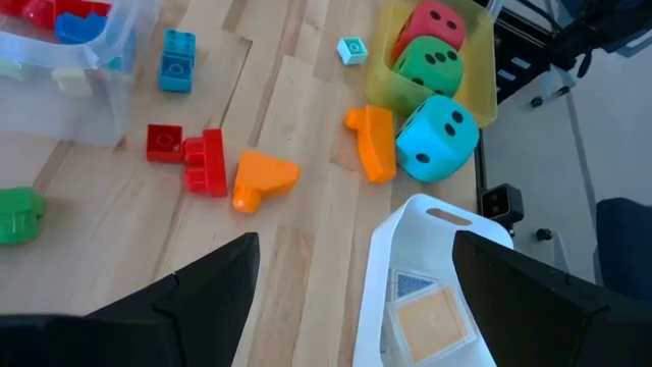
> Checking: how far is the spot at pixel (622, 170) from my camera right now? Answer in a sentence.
The spot at pixel (622, 170) appears at a camera distance of 2098 mm.
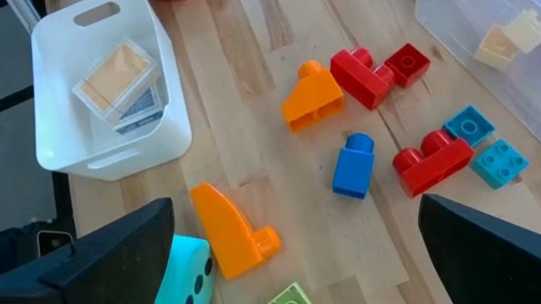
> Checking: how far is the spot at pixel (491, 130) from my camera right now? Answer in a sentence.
The spot at pixel (491, 130) appears at a camera distance of 322 mm.
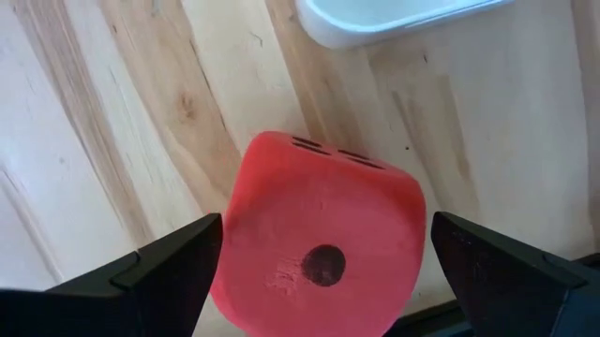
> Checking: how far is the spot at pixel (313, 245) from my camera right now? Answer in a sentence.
The spot at pixel (313, 245) appears at a camera distance of 108 mm.
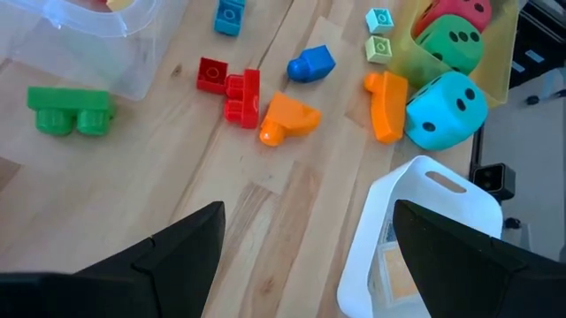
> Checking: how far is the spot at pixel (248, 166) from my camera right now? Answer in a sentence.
The spot at pixel (248, 166) appears at a camera distance of 335 mm.
